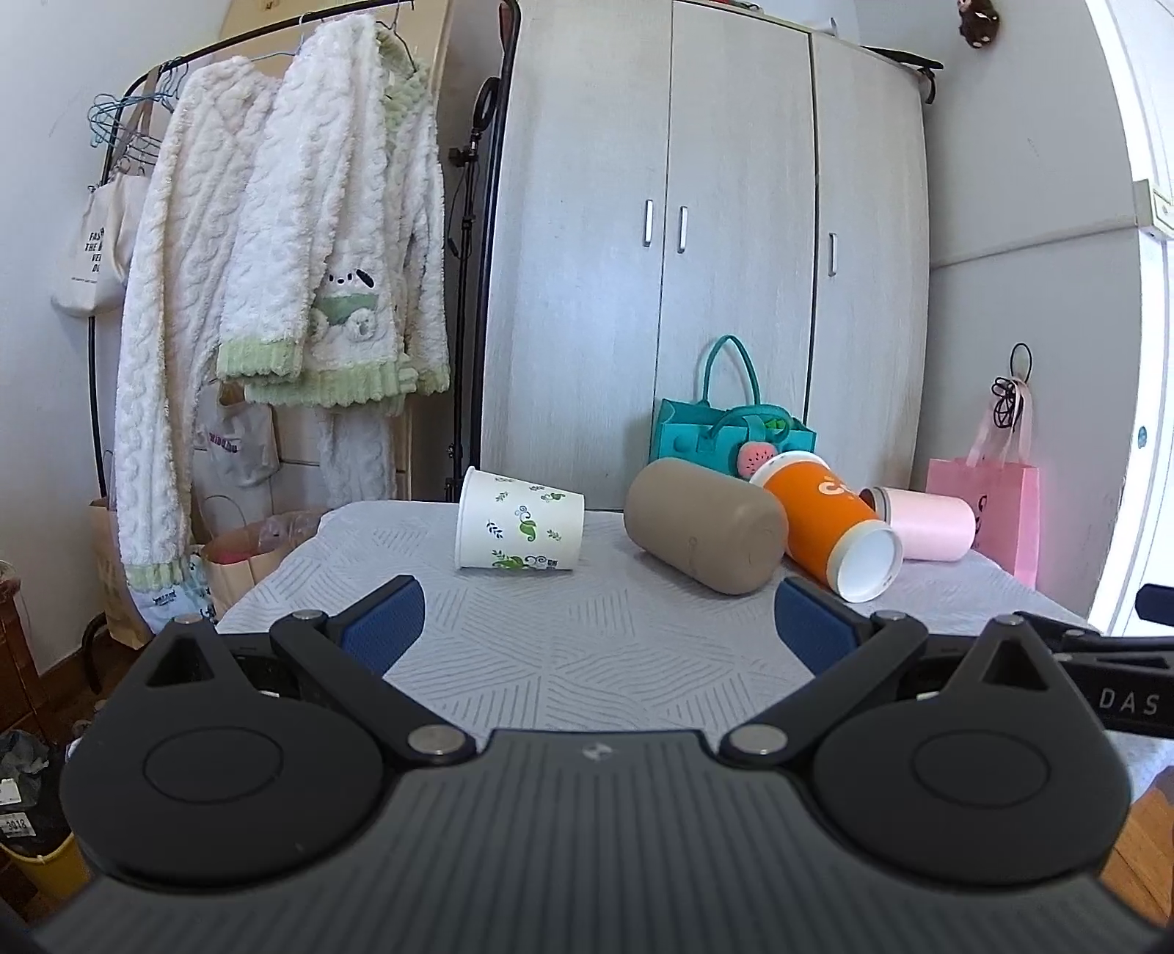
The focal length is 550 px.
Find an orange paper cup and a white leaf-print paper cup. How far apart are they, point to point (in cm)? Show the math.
Orange paper cup: at (837, 538), depth ≈ 34.3 cm
White leaf-print paper cup: at (511, 525), depth ≈ 33.9 cm
Offset in the image plane ≈ 21.7 cm
Depth offset = 34.3 - 33.9 = 0.4 cm
Total distance = sqrt(offset in the image plane^2 + depth offset^2) = sqrt(21.7^2 + 0.4^2) = 21.7 cm
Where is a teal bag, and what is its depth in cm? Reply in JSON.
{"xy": [703, 435], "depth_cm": 91.8}
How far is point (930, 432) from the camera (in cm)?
117.1
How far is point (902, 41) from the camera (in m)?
1.09
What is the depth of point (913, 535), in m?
0.41
